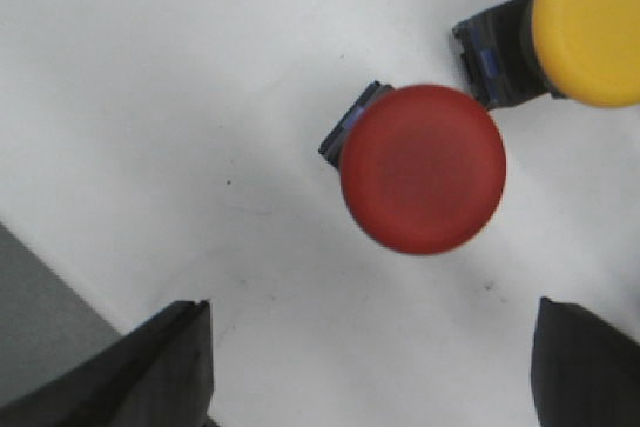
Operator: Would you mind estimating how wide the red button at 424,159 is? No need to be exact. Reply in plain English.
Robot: Close to 4 cm.
